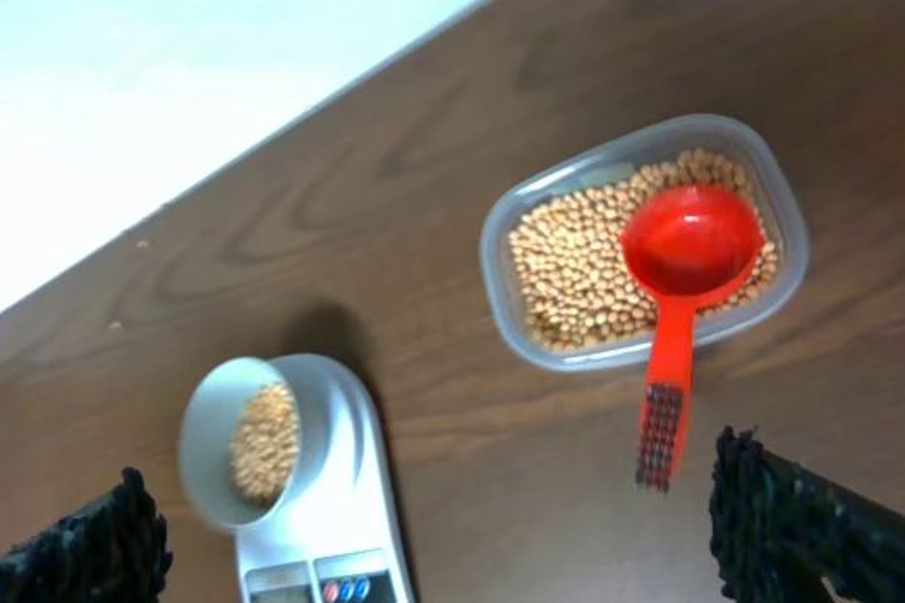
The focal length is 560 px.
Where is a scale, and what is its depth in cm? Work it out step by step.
Pixel: (320, 547)
Opposite edges: (204, 513), (387, 476)
Size in pixels = √((387 - 204)² + (513 - 476)²) = 187 px
True size ≈ 13.6 cm
Depth = focal length × true size / size in pixels = 560 × 13.6 / 187 = 40.7 cm
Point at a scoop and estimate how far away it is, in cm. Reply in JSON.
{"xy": [692, 239], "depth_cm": 30.2}
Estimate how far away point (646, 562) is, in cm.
33.0
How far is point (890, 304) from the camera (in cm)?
29.5
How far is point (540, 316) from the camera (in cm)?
33.0
